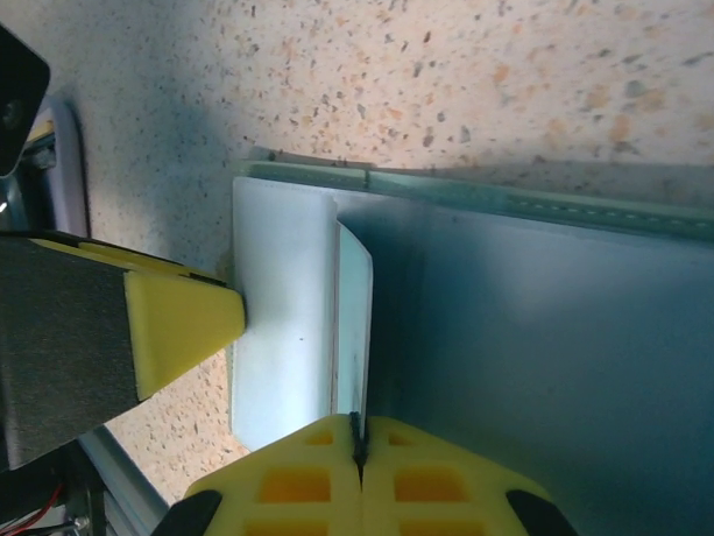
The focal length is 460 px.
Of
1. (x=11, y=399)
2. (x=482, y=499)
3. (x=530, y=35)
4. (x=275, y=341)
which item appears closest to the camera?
(x=482, y=499)

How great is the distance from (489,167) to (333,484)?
69 millimetres

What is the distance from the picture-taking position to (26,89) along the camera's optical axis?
0.15 metres

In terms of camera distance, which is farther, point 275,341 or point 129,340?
point 275,341

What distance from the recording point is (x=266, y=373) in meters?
0.15

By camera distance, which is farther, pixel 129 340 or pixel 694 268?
pixel 129 340

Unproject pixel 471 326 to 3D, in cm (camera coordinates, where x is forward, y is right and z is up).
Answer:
(9.9, 2.5, -1.3)

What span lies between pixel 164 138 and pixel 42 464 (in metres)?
0.34

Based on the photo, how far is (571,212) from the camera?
0.279 ft

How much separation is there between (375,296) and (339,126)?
1.92 inches

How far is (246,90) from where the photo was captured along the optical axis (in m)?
0.16

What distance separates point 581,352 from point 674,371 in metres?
0.01

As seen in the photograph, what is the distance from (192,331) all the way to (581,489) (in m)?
0.11

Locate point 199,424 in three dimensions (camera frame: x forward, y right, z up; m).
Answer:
(0.211, -0.073, -0.073)

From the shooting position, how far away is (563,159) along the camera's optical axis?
0.09 meters

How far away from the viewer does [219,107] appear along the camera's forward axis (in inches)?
6.71

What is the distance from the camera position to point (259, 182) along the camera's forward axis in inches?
5.64

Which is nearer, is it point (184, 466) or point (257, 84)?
point (257, 84)

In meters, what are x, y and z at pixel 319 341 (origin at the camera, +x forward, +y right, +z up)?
(0.131, -0.011, -0.021)

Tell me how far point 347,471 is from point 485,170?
6.6 cm

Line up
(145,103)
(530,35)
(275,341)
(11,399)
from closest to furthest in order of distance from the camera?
1. (530,35)
2. (11,399)
3. (275,341)
4. (145,103)

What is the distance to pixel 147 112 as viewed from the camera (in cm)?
21.7

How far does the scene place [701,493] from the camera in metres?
0.07
